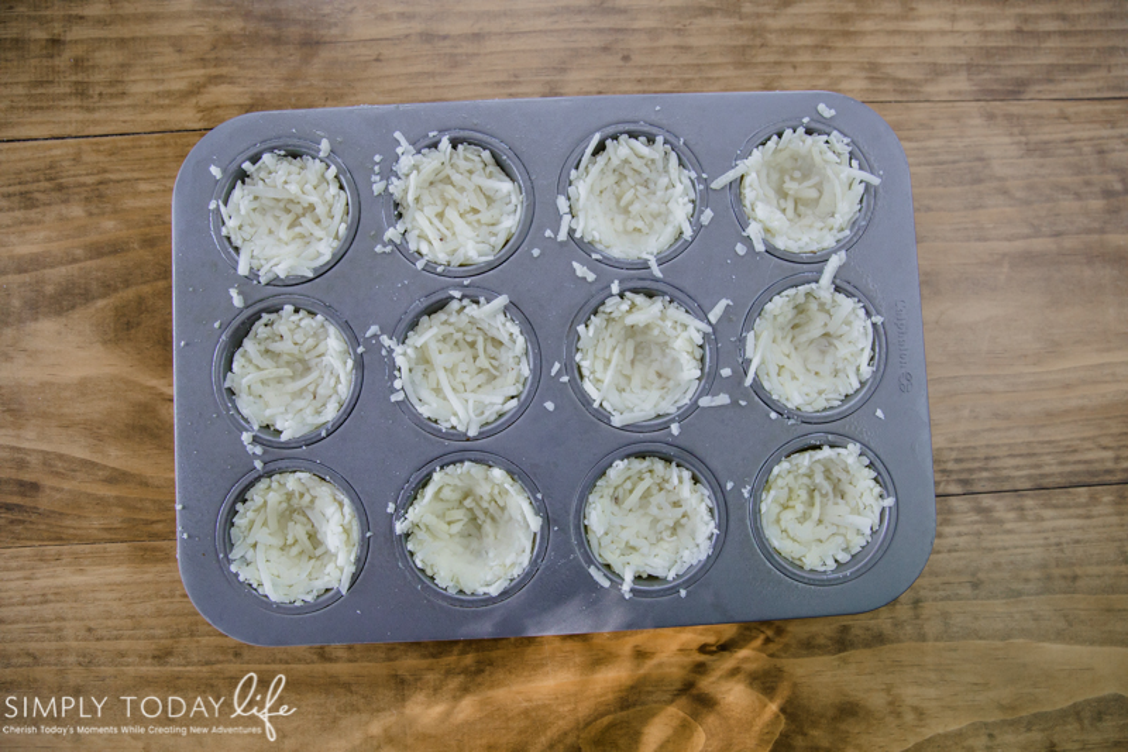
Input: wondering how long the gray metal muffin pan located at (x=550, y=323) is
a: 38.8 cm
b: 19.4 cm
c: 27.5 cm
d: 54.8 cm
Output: a
